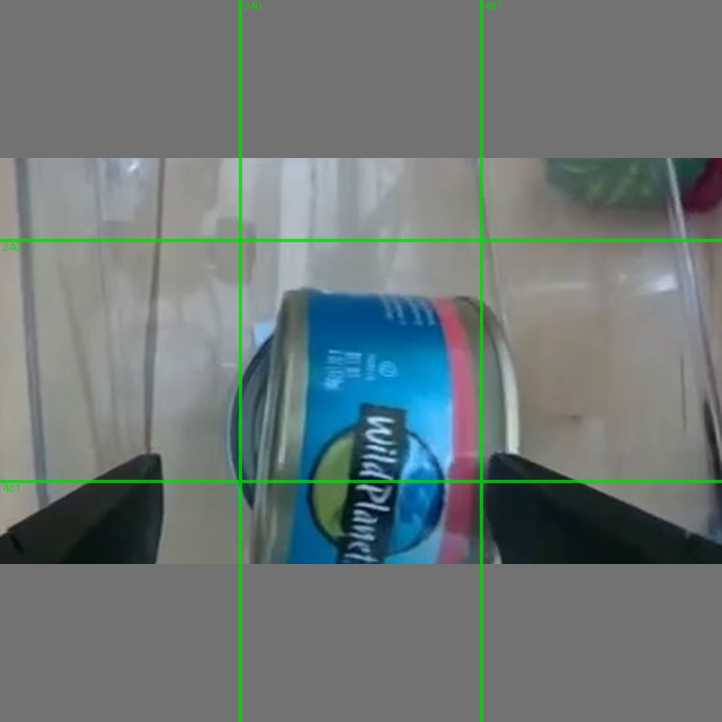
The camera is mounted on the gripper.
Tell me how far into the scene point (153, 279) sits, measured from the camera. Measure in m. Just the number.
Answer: 0.221
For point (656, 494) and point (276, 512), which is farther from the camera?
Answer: point (656, 494)
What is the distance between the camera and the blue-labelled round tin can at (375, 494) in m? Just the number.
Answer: 0.117
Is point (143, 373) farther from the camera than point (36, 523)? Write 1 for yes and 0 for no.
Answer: 1
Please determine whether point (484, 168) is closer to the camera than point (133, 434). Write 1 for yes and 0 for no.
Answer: 0
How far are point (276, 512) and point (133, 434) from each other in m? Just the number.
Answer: 0.115
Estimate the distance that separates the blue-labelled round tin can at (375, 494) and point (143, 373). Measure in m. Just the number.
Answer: 0.129
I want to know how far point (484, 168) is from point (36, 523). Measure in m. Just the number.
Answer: 0.232
